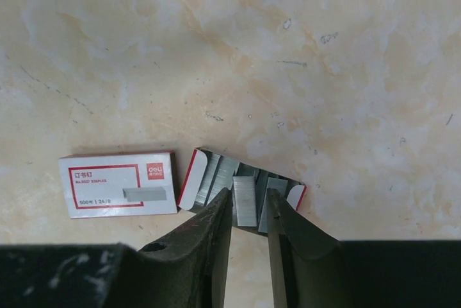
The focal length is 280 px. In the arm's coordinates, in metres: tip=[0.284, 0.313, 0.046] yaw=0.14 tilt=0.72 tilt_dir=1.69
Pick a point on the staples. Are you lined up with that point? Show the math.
Staples: at (244, 200)
Spot straight below the gripper: (250, 185)
Gap right in the image ≈ -0.004 m
Gap up in the image ≈ -0.011 m
Image right, in the arm's axes = (cos(yaw), sin(yaw)) = (cos(0.14), sin(0.14)) = (0.990, 0.140)
Image up, in the arm's axes = (-sin(yaw), cos(yaw)) = (-0.140, 0.990)
Move = gap right × image right + gap up × image up = -0.004 × (0.990, 0.140) + (-0.011) × (-0.140, 0.990) = (-0.002, -0.011) m
New position = tip + move = (0.284, 0.313) + (-0.002, -0.011) = (0.282, 0.302) m
Distance to move = √((-0.002)² + (-0.011)²) = 0.011 m
Lined up (within 0.02 m)? 0.011 < 0.02, so yes
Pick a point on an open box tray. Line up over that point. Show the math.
Open box tray: at (186, 183)
Spot straight below the gripper: (250, 185)
Gap right in the image ≈ -0.039 m
Gap up in the image ≈ 0.000 m
Image right, in the arm's axes = (cos(yaw), sin(yaw)) = (cos(0.14), sin(0.14)) = (0.990, 0.140)
Image up, in the arm's axes = (-sin(yaw), cos(yaw)) = (-0.140, 0.990)
Move = gap right × image right + gap up × image up = -0.039 × (0.990, 0.140) + 0.000 × (-0.140, 0.990) = (-0.039, -0.005) m
New position = tip + move = (0.284, 0.313) + (-0.039, -0.005) = (0.245, 0.308) m
Distance to move = √((-0.039)² + (-0.005)²) = 0.039 m
Already lined up (within 0.02 m)? 0.039 ≥ 0.02, so no
